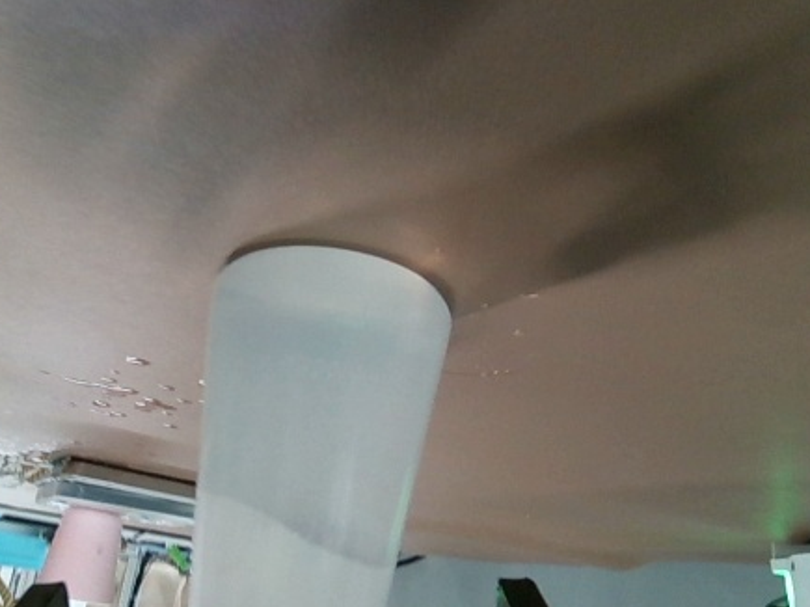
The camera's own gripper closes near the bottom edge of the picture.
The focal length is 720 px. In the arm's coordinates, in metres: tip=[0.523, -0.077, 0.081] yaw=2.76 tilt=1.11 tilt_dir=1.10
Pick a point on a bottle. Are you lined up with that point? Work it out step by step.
Bottle: at (313, 509)
Where the gripper would land if it went straight down: (325, 365)
Gap right in the picture ~ 0.003 m
Gap up in the picture ~ -0.007 m
Picture right, in the arm's axes = (cos(yaw), sin(yaw)) = (cos(2.76), sin(2.76)) = (-0.928, 0.372)
Picture up, in the arm's axes = (-sin(yaw), cos(yaw)) = (-0.372, -0.928)
Move = gap right * picture right + gap up * picture up = 0.003 * (-0.928, 0.372) + (-0.007) * (-0.372, -0.928) = (0.000, 0.008) m
Target = tip + move = (0.523, -0.077) + (0.000, 0.008) = (0.523, -0.069) m
Distance to move = sqrt(0.000**2 + 0.008**2) = 0.008 m
Lined up (within 0.02 m)? 0.008 < 0.02, so yes
